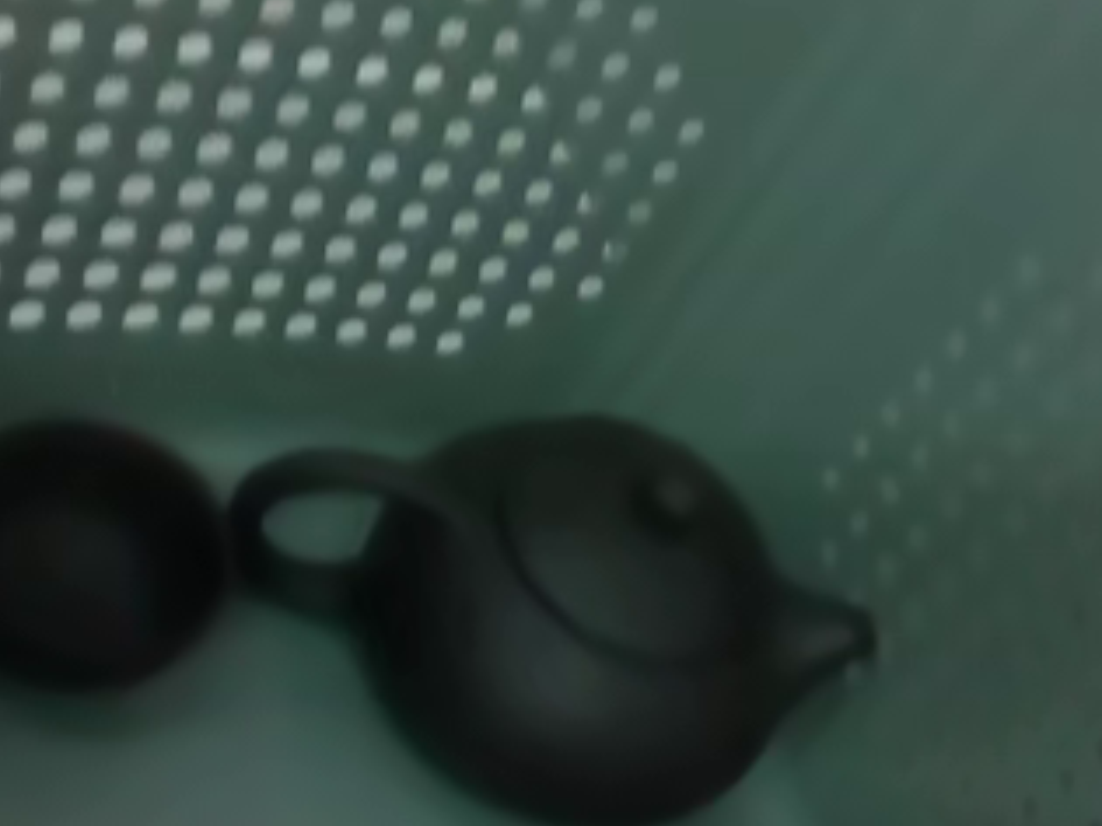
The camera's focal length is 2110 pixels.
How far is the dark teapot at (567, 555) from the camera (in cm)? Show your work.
Physical size ~ 7.0 cm
Edges: (407, 728), (674, 441)
Apparent size = sqrt((674 - 407)**2 + (728 - 441)**2) = 392 px
Depth = focal length * physical size / apparent size = 2110 * 7.0 / 392 = 37.7 cm
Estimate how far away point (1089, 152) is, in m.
0.338
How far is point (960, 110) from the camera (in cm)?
35.5
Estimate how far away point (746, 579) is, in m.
0.375
